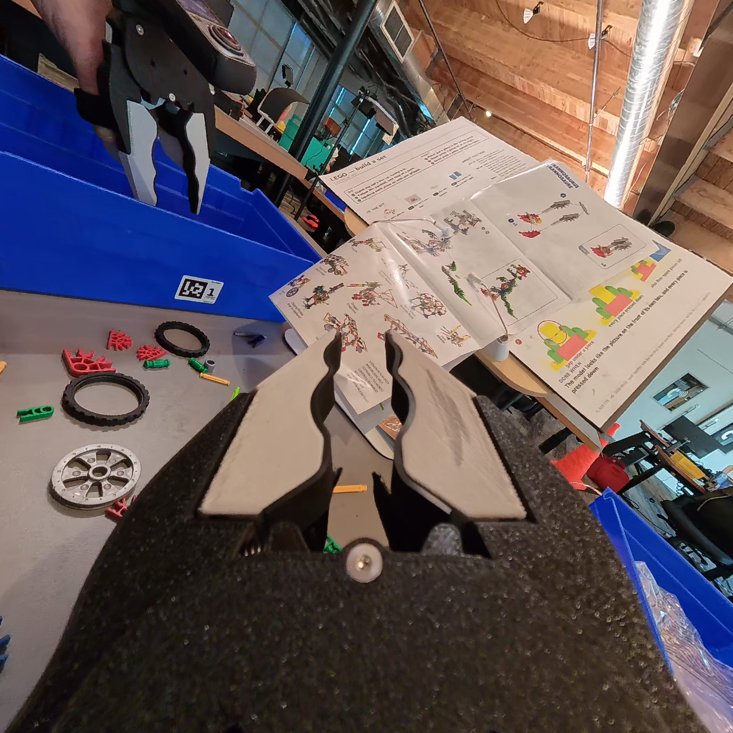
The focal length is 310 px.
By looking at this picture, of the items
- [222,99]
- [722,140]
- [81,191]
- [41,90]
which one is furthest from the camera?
[722,140]

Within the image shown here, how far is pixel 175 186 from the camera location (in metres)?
0.404

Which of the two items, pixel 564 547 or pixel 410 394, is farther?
pixel 410 394

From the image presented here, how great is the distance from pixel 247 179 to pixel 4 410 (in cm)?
99.5

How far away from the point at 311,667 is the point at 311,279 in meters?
0.300

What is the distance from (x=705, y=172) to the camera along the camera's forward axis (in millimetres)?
3816

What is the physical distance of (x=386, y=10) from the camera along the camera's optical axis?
4265 mm

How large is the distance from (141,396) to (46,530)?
94 millimetres

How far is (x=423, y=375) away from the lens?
0.104 meters

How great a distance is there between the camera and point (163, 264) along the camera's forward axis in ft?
0.897

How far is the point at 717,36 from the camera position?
1873 mm

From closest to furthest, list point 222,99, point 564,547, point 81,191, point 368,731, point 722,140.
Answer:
point 368,731, point 564,547, point 81,191, point 222,99, point 722,140

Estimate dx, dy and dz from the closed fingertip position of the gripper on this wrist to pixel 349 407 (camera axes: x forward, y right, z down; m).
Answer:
(0.169, -0.019, 0.057)

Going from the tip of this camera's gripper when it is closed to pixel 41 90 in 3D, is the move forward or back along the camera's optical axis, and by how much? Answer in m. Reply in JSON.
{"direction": "forward", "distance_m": 0.133}

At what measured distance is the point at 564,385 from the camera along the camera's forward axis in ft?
0.962

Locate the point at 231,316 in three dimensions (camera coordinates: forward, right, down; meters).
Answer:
(0.372, -0.164, -0.060)

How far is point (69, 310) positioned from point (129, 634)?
29.8 centimetres

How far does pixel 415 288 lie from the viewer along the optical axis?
0.992ft

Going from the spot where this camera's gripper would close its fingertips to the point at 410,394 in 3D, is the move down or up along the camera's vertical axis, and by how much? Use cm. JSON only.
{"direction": "down", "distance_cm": 2.4}

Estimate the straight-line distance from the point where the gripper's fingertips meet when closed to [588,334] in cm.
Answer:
28.4

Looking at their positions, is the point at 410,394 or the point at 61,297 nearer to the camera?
the point at 410,394

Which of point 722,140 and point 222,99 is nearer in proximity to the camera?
point 222,99

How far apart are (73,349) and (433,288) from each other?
0.305 m

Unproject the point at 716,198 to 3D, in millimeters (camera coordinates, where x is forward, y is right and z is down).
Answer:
(3917, 4457, -2137)

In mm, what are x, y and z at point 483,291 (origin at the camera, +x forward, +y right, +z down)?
(342, 131, -83)

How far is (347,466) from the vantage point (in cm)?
30.4

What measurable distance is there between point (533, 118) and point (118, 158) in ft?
21.431
